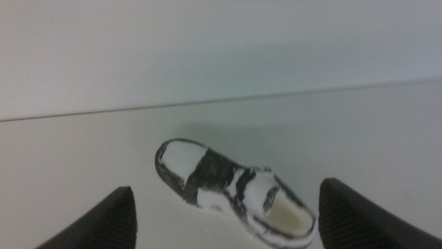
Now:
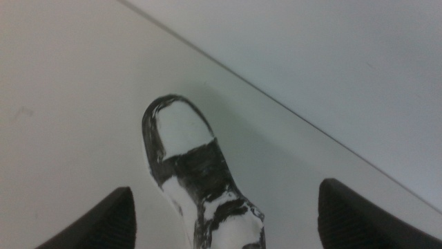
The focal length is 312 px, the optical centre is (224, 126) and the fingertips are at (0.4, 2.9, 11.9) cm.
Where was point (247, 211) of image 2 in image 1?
[256, 173]
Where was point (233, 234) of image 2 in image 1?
[256, 193]
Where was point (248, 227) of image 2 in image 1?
[263, 182]
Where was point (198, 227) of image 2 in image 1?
[233, 206]
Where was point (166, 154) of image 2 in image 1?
[184, 180]
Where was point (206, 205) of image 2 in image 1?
[228, 188]
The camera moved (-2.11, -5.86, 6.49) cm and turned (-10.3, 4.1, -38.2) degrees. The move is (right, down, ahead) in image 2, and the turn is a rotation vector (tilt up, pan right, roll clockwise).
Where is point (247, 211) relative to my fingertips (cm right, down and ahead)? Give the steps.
Match in image 1: (256, 173)
Lens distortion: small
With the camera's turn undone = (256, 173) rotated by (10.3, -4.1, 38.2) degrees = (217, 123)
Disparity in y = 123 − 211 = -88 px
Pixels from centre = 123 − 126 = -3 px
Depth = (focal length × move down − pixels from centre × move ahead) ÷ disparity = (312 × (-5.86) − (-3) × 6.49) ÷ (-88) = (-1828.32 − (-19.47)) ÷ (-88) = -1808.85 ÷ (-88) = 20.6 cm
Right of the camera = (x − centre x) × depth ÷ focal length = (247 − 224) × 20.6 ÷ 312 = 1.5 cm
Down from the camera = (y − centre y) × depth ÷ focal length = (211 − 126) × 20.6 ÷ 312 = 5.6 cm
Offset = (right, down, depth) − fingertips = (1.5, 5.6, 20.6) − (0.4, 2.9, 11.9) = (1.1, 2.7, 8.7) cm
Would closing now pinch that exact spot? no
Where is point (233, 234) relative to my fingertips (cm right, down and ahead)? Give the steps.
Match in image 1: (256, 193)
Lens distortion: small
With the camera's turn undone = (256, 193) rotated by (10.3, -4.1, 38.2) degrees = (205, 138)
Disparity in y = 138 − 234 = -96 px
Pixels from centre = 138 − 126 = 12 px
Depth = (focal length × move down − pixels from centre × move ahead) ÷ disparity = (312 × (-5.86) − 12 × 6.49) ÷ (-96) = (-1828.32 − 77.88) ÷ (-96) = -1906.2 ÷ (-96) = 19.9 cm
Right of the camera = (x − centre x) × depth ÷ focal length = (233 − 224) × 19.9 ÷ 312 = 0.6 cm
Down from the camera = (y − centre y) × depth ÷ focal length = (234 − 126) × 19.9 ÷ 312 = 6.9 cm
Offset = (right, down, depth) − fingertips = (0.6, 6.9, 19.9) − (0.4, 2.9, 11.9) = (0.2, 4.0, 8.0) cm
Would closing now pinch that exact spot? no
